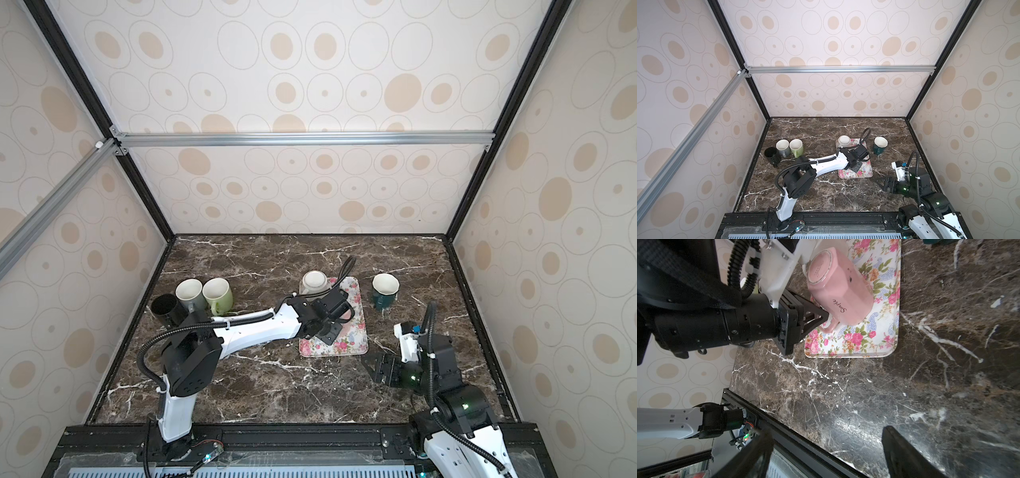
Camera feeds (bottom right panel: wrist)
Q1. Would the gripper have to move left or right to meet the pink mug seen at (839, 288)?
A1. Right

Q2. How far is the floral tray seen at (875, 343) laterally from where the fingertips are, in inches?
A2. 3.4 in right

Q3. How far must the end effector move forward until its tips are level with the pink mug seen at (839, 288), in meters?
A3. 0.157 m

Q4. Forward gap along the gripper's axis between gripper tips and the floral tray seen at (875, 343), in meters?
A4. 0.163 m

